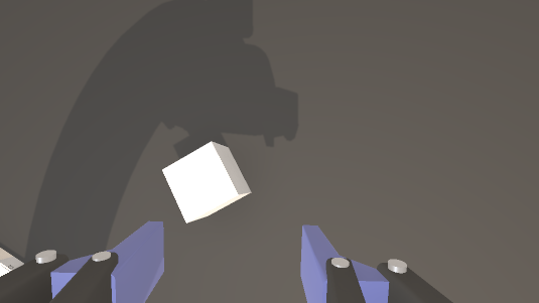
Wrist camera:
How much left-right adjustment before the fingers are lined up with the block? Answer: Left by 1.1 in.
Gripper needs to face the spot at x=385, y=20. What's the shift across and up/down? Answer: Right by 4.4 in / up by 5.0 in.
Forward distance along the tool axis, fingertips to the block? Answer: 3.6 in.
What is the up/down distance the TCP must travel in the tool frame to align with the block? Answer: Up by 0.2 in.
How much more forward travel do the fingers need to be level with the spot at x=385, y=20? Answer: 5.4 in.
